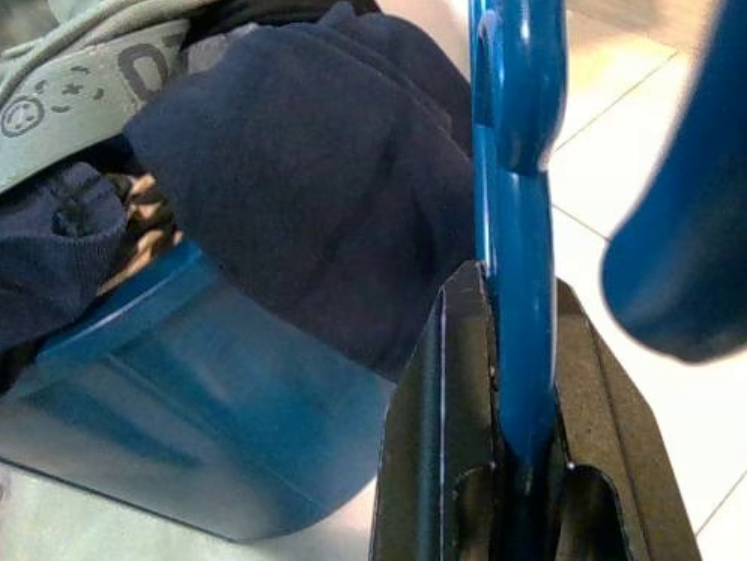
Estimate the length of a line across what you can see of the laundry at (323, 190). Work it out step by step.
Actual span ~ 12.3 cm
Edges: (231, 280), (451, 66)
Span in the image = sqrt((451 - 231)**2 + (280 - 66)**2) = 307 px
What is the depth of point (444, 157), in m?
0.23
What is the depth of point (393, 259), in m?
0.22
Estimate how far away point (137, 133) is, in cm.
19.6
